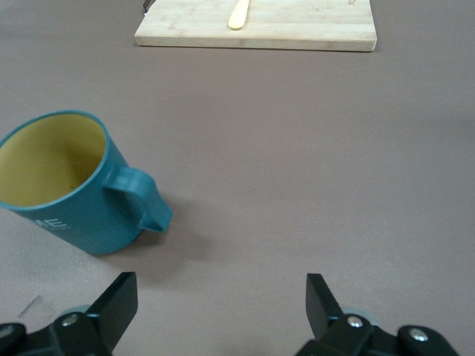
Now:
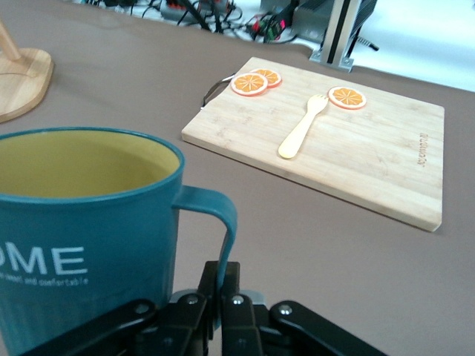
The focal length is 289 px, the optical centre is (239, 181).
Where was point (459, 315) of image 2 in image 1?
[402, 96]
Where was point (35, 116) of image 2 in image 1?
out of view
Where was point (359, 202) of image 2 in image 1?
[309, 46]
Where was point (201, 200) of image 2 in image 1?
moved
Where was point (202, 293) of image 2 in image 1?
on the gripper
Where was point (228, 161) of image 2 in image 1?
[187, 49]
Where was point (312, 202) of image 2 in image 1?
[270, 58]
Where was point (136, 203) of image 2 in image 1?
on the gripper
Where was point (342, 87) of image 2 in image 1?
out of view
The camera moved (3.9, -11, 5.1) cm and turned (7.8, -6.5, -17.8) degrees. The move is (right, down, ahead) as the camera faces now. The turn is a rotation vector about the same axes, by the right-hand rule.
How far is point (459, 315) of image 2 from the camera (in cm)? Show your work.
Same point in image 1: (402, 96)
Lens distortion: small
Corrected for the turn = (402, 96) rotated by (-7.8, 6.5, 17.8) degrees = (458, 193)
Shift in y = 193 - 315 = -122 px
Pixels from centre = 193 - 181 = 12 px
Depth = (focal length * move down - pixels from centre * move ahead) / shift = (289 * (-11) - 12 * 5.1) / (-122) = (-3179 - 61.2) / (-122) = -3240.2 / (-122) = 26.6 cm
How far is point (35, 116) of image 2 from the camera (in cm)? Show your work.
Same point in image 1: out of view, so can't triangulate
Depth ≈ 42.8 cm
